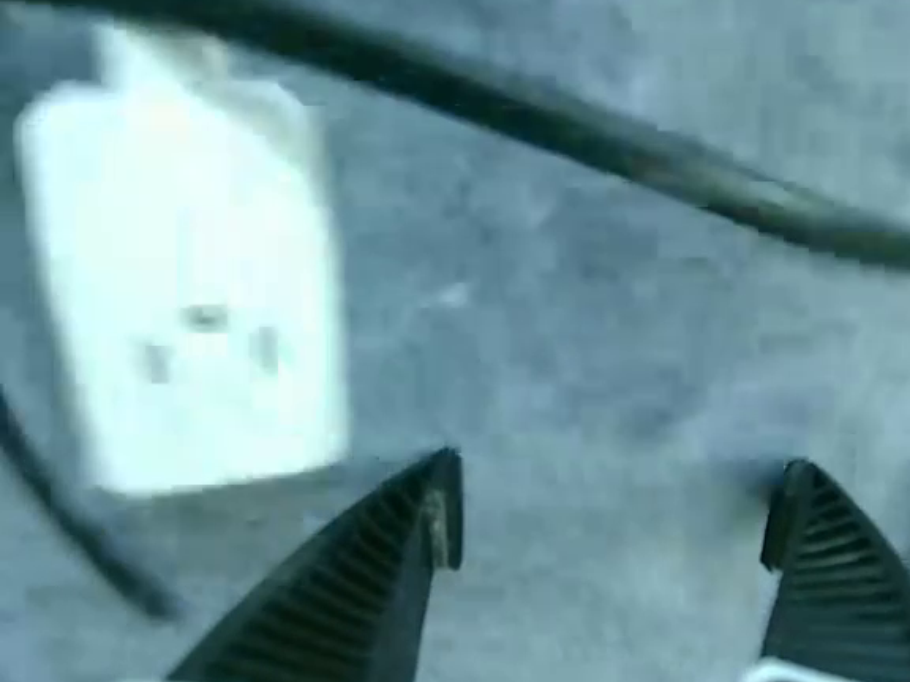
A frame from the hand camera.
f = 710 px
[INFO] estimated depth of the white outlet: 0.107 m
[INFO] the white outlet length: 0.068 m
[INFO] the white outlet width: 0.044 m
